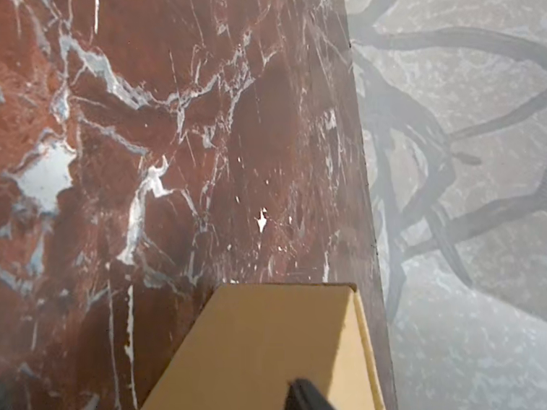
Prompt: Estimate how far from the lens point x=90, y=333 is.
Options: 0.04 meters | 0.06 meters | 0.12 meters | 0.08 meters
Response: 0.12 meters

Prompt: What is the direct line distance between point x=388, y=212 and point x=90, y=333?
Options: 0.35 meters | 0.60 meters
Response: 0.60 meters

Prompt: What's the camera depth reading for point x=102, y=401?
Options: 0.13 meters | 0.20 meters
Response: 0.13 meters

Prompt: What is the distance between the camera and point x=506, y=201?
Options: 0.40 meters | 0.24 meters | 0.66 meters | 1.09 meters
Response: 0.66 meters

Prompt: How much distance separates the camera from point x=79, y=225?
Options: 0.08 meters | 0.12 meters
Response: 0.12 meters

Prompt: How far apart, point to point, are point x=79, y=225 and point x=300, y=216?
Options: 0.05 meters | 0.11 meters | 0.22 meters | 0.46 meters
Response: 0.22 meters

